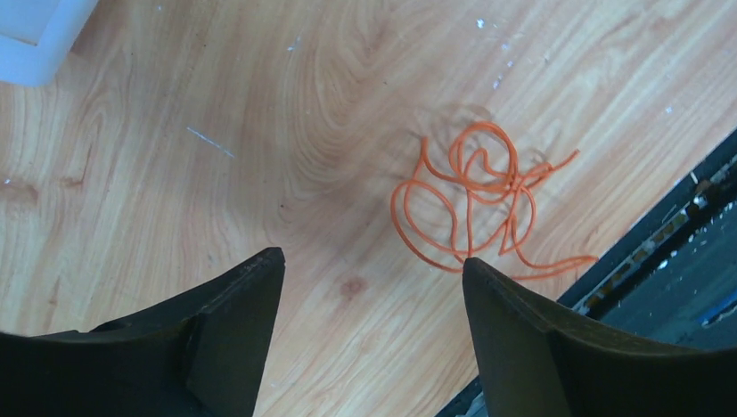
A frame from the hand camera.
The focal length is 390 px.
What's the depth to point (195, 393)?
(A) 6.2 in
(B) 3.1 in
(B) 3.1 in
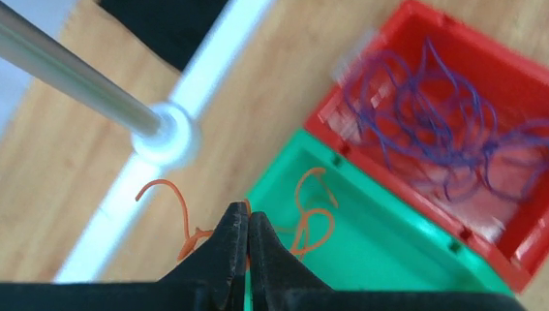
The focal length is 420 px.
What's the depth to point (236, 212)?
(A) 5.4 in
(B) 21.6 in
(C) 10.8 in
(A) 5.4 in
